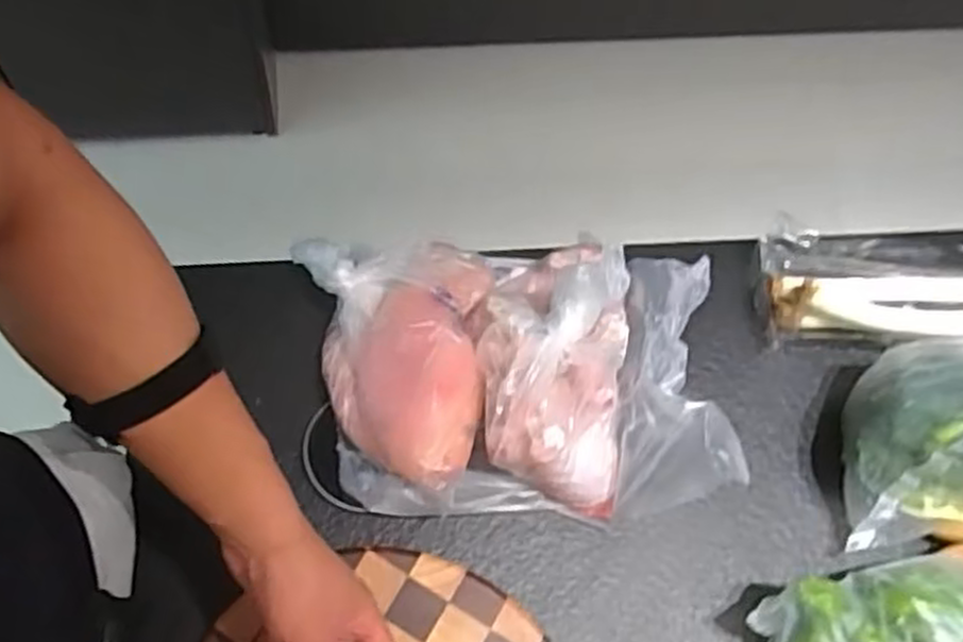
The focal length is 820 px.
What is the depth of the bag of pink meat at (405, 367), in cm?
69.3
